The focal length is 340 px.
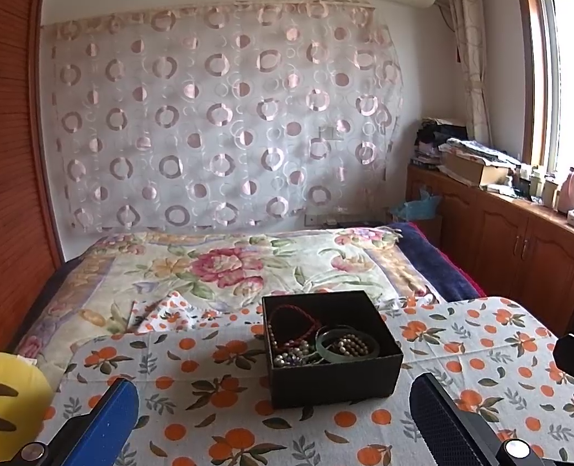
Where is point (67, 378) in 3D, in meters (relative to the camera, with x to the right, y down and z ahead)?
(-0.262, 0.163, 0.313)

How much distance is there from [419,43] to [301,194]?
142.2 cm

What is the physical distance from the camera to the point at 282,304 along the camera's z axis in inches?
15.48

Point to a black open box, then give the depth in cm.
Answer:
(333, 383), 28.9 cm

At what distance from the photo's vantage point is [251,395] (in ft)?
1.027

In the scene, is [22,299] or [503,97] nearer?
[22,299]

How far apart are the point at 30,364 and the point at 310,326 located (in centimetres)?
48.8

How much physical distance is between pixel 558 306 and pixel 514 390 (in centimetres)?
119.8

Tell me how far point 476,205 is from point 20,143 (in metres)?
2.074

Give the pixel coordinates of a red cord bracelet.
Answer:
(294, 322)

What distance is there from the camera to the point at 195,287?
107.0 centimetres

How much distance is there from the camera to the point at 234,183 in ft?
6.991

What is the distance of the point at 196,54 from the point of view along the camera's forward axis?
182.0 centimetres

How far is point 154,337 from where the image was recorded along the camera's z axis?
398 mm

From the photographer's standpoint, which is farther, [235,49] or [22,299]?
[235,49]

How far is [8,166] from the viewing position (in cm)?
79.9

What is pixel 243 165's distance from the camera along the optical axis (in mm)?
2105

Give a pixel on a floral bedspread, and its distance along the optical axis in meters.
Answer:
[230,267], 1.201 meters

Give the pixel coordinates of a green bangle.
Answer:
[347, 346]

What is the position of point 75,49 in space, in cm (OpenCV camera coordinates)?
(-129.8, -123.2, 161.8)

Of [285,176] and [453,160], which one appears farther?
[285,176]
